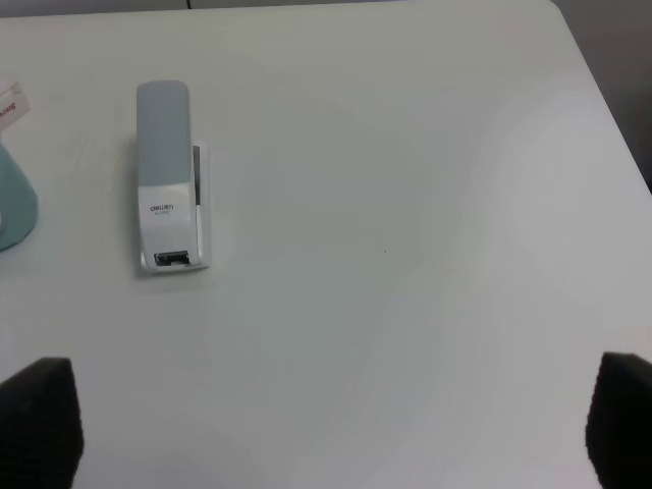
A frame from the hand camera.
I want to know how far pixel column 464, row 227 is from the camera.
~474 mm
At what distance from the camera does pixel column 343, row 369 appear?
~405 mm
Between pixel column 464, row 227 and pixel column 95, row 462, what's the distance?
~302 mm
Which is closest to the camera between pixel column 49, row 194 and pixel column 95, row 462?
pixel column 95, row 462
